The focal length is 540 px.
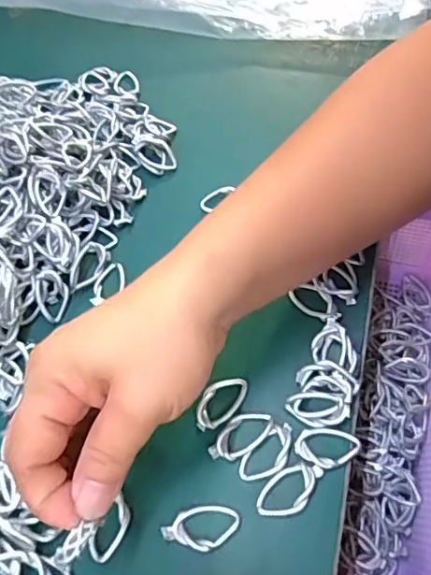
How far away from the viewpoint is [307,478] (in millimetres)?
275

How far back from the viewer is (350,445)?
280 millimetres

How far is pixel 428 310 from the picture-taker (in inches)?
15.57

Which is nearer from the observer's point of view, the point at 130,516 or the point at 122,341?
the point at 122,341

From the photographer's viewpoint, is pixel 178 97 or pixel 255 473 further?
pixel 178 97

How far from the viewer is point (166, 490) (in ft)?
0.935

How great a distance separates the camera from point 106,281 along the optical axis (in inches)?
13.39

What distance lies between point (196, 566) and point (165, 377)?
10.5cm

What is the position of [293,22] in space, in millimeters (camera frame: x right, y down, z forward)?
(64, -218, 418)

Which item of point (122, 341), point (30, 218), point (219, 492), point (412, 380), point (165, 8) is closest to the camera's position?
point (122, 341)

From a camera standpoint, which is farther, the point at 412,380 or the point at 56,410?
the point at 412,380

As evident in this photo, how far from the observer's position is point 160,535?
0.275 m

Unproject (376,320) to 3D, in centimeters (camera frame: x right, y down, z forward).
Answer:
(11.9, 2.3, 39.6)

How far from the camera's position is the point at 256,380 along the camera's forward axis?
11.90 inches

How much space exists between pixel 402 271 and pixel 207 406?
0.671 feet

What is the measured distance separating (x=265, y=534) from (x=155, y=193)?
21.7 cm

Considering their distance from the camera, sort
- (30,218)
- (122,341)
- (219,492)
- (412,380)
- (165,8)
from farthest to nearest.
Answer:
(165,8) → (412,380) → (30,218) → (219,492) → (122,341)

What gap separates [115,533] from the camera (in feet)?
0.918

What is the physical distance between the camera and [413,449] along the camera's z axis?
354 mm

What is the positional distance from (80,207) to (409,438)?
262 mm

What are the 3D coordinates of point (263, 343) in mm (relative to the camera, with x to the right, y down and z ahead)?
(28, 31, 311)

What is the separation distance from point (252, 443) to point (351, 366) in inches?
2.63

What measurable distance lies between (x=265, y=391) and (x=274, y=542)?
0.071 meters
